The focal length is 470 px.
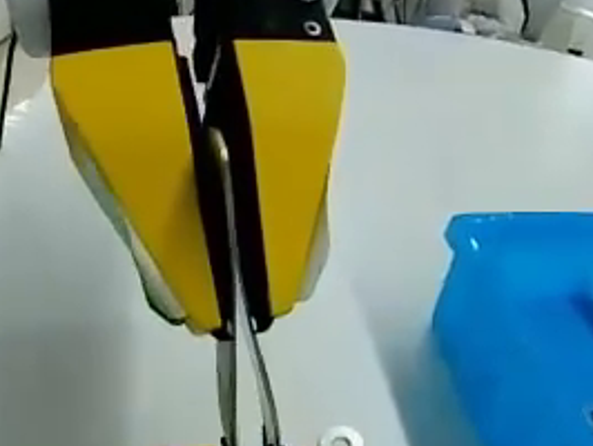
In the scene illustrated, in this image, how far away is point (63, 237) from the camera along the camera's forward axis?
0.229 metres

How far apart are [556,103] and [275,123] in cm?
58.3

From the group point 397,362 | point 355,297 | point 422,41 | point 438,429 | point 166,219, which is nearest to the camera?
point 166,219

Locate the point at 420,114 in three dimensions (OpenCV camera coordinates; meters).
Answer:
(0.114, -0.099, 0.416)

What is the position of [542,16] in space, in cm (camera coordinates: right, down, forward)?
(130.8, -108.3, 206.5)

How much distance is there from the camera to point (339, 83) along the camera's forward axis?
81 millimetres

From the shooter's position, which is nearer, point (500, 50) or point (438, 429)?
point (438, 429)

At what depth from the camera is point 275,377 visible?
174 mm

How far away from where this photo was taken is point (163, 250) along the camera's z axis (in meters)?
0.069

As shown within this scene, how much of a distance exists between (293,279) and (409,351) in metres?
0.135

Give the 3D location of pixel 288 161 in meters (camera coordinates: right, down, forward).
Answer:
(-0.001, -0.010, 0.075)

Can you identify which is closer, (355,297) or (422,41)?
(355,297)

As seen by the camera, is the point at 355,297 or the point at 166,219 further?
the point at 355,297

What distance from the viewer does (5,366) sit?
0.519 feet

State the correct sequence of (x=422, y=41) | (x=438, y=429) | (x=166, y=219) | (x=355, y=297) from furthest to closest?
(x=422, y=41)
(x=355, y=297)
(x=438, y=429)
(x=166, y=219)

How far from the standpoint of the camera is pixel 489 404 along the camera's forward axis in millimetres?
152

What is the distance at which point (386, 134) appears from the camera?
0.369m

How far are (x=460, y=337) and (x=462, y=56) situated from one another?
1.914 ft

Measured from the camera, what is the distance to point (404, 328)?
0.661 feet

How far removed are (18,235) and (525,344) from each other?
9.62 inches

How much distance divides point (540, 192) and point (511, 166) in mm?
39

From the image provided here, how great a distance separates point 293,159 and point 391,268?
0.557ft

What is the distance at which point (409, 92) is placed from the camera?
47.0cm
